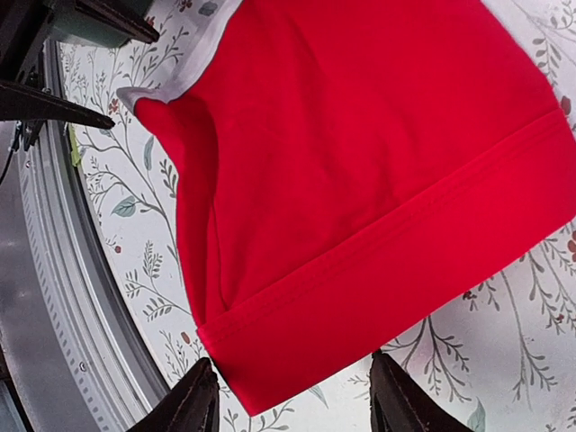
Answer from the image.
Straight-line distance, the surface at (103, 362) to the surface at (193, 357): 12.1 centimeters.
Relative to the camera, the surface at (133, 191) sits at a depth of 19.9 centimeters.
The surface at (205, 44) is at a depth of 17.1 centimeters.
In camera coordinates, the surface at (193, 357) has a depth of 17.1 centimeters.
